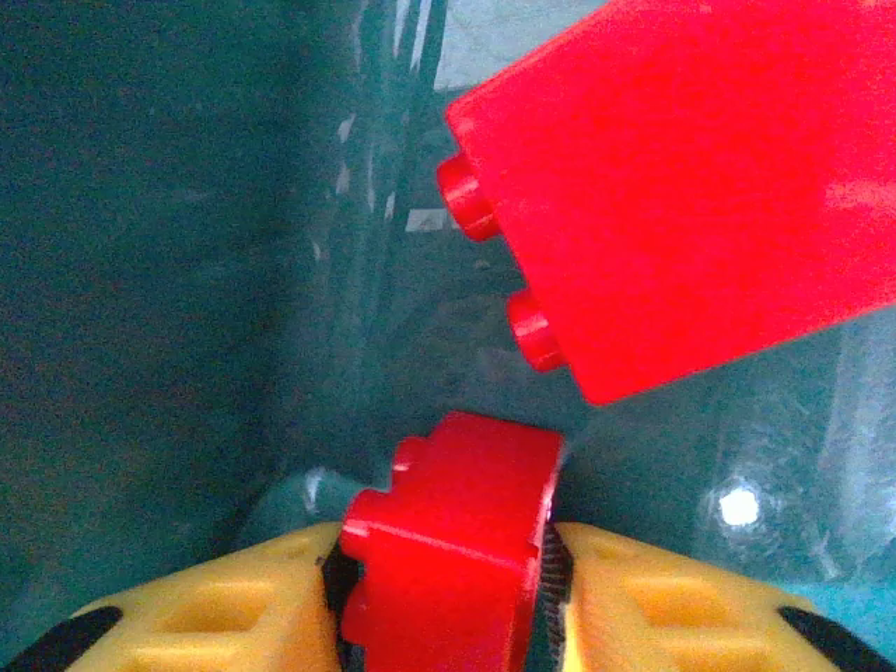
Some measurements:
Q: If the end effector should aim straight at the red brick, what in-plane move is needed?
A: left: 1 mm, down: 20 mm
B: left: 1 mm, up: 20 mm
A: B
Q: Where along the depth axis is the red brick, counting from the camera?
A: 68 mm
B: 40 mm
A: A
